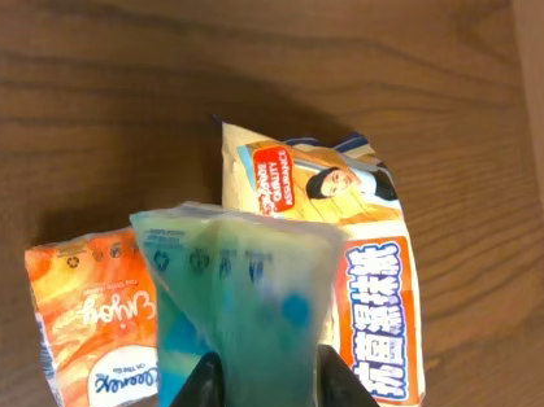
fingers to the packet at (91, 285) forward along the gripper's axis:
8.0 cm.
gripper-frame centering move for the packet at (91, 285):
Left by 7.2 cm; down by 2.4 cm.
